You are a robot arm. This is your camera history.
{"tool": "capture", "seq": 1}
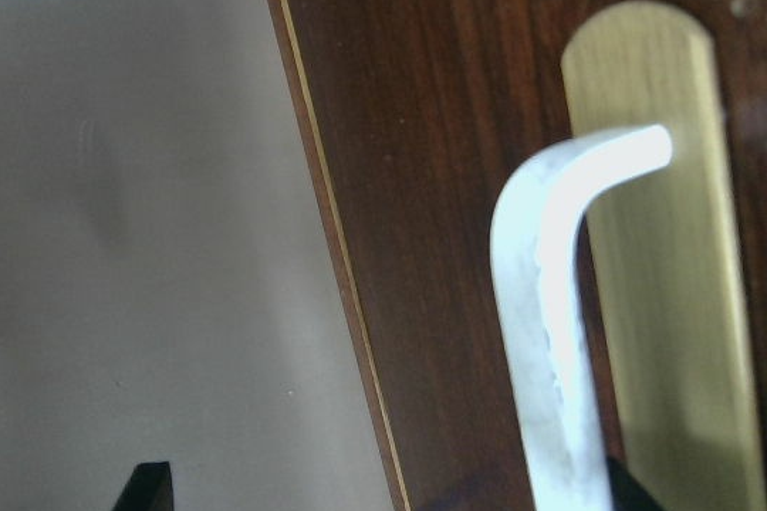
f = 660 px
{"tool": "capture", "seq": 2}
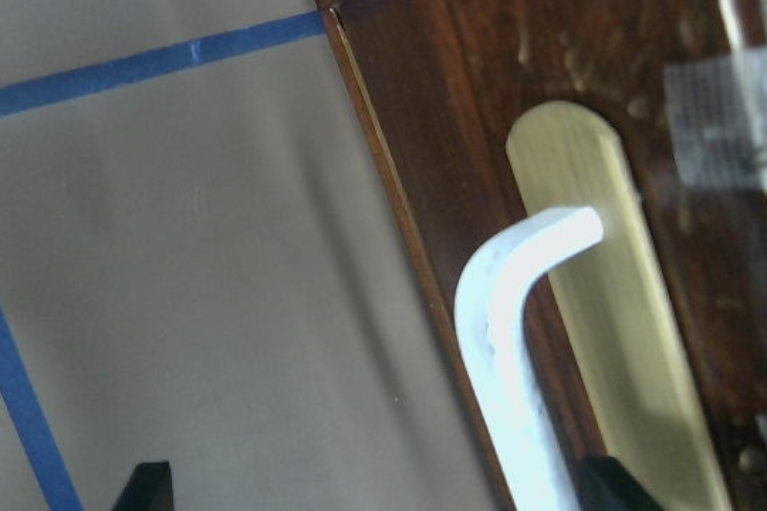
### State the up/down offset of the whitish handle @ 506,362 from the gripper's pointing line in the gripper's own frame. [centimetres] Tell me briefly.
I'd say 3.5 cm up.

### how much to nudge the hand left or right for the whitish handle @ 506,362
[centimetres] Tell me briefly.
Probably 2.6 cm to the right.

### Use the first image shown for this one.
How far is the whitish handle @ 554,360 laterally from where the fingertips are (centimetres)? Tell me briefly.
That's 2.7 cm to the right.

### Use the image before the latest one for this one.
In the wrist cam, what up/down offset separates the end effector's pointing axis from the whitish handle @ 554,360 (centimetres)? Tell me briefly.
Roughly 4.2 cm up.

